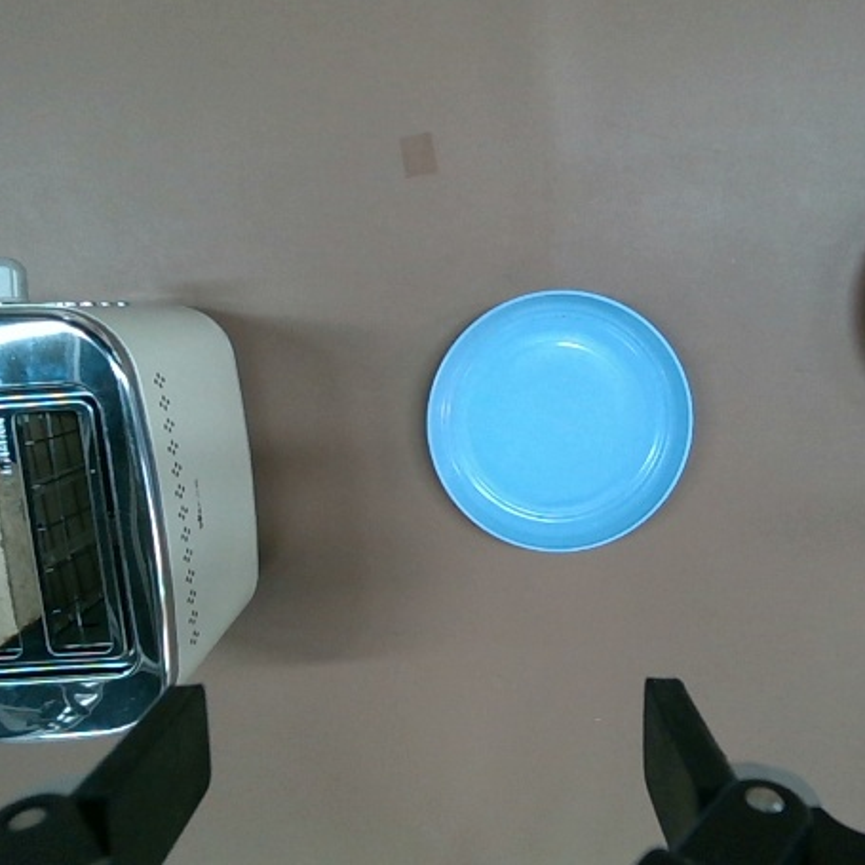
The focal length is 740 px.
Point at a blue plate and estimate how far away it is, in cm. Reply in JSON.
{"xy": [561, 394], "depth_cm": 56.5}
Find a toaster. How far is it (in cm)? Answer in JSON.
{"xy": [105, 403], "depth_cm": 39.4}
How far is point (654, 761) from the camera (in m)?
0.141
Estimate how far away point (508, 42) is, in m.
0.535
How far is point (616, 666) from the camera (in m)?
0.609
